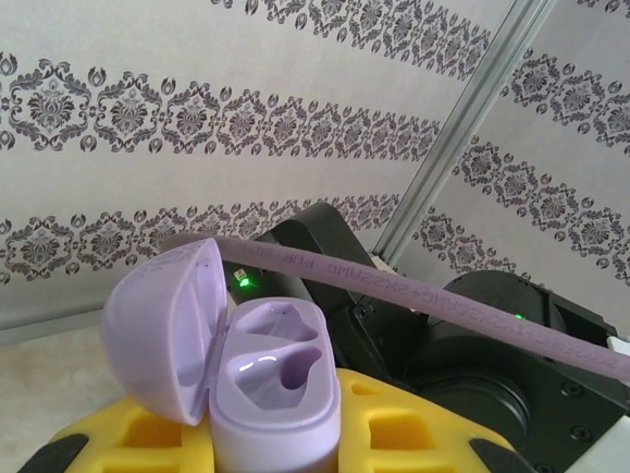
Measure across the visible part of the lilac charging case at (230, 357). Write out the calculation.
True size ≈ 4.3 cm
Edge pixels: (136, 269), (333, 454)
Size in pixels = √((333 - 136)² + (454 - 269)²) = 270 px
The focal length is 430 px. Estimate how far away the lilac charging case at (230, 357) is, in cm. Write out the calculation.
Distance from the camera = focal length × true size / size in pixels = 430 × 4.3 / 270 = 6.8 cm
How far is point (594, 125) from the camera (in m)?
0.55
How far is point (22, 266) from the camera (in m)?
0.38
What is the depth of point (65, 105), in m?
0.32
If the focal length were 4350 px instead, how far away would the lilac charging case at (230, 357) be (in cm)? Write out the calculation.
Distance from the camera = focal length × true size / size in pixels = 4350 × 4.3 / 270 = 69.3 cm
